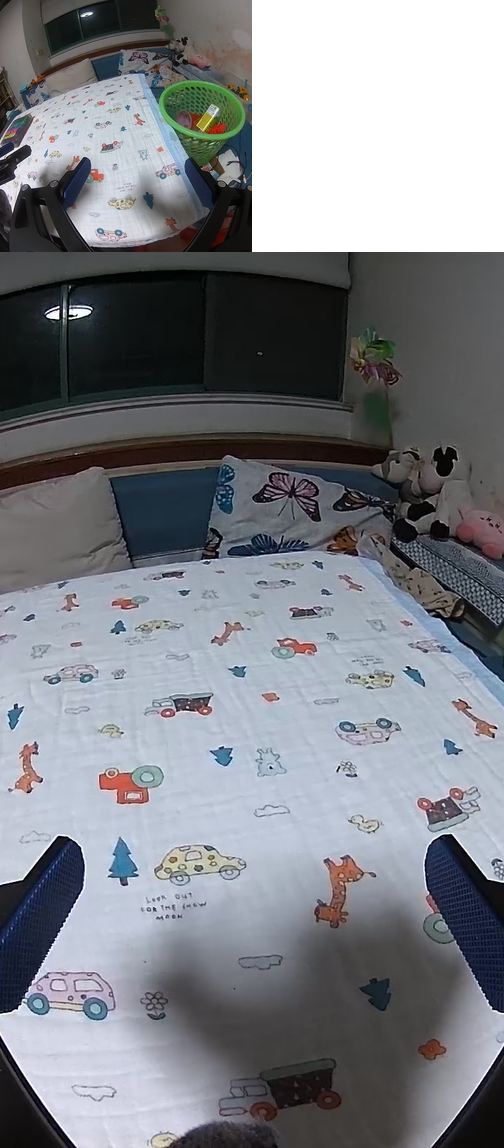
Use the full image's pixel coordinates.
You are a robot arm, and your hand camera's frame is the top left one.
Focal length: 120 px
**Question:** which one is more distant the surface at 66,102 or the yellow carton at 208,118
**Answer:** The surface at 66,102 lies farther out.

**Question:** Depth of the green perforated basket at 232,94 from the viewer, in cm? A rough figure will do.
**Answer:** Approximately 26cm.

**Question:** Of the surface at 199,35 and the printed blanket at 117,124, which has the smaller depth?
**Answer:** The closer one is the printed blanket at 117,124.

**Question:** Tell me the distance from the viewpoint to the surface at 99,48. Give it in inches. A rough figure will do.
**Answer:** Its depth is about 65in.

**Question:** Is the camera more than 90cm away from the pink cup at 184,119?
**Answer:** nope

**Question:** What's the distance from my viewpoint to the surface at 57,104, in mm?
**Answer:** Roughly 557mm from the viewpoint.

